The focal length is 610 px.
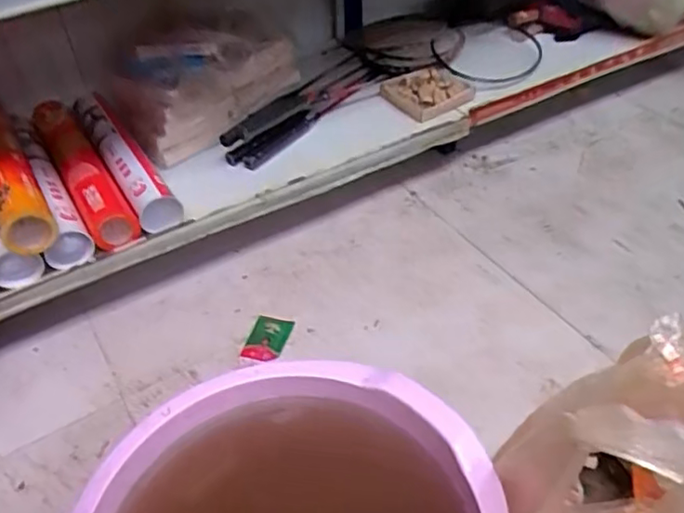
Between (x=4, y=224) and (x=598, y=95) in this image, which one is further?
(x=598, y=95)

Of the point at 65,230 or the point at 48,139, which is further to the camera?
the point at 48,139

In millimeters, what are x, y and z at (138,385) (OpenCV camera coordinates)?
(-273, 172, 817)

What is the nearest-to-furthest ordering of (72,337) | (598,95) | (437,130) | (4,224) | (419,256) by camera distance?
1. (4,224)
2. (72,337)
3. (419,256)
4. (437,130)
5. (598,95)

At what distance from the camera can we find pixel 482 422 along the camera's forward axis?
32.63 inches

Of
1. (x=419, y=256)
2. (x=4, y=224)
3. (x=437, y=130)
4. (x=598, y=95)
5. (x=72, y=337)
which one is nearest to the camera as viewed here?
(x=4, y=224)

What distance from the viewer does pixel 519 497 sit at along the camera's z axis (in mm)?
508

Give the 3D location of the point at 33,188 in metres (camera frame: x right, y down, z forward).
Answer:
(-0.397, -0.088, 0.787)

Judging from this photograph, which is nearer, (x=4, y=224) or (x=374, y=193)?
(x=4, y=224)

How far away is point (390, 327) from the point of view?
0.919m

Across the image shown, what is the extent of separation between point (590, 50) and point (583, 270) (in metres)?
0.729

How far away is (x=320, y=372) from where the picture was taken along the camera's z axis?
2.114 ft

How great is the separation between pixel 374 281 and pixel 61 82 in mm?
656

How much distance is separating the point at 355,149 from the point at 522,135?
43.9 cm

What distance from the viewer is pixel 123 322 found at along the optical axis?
88.7 cm

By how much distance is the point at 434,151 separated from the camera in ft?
3.908

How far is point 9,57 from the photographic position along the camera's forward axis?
3.234 ft

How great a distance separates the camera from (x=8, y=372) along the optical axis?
0.838 metres

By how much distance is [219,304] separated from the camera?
911 millimetres

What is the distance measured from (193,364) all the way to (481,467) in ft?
1.413

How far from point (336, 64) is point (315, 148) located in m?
0.319

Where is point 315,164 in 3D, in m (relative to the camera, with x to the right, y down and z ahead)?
(-0.045, -0.156, 1.044)

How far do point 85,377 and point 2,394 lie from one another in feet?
0.358
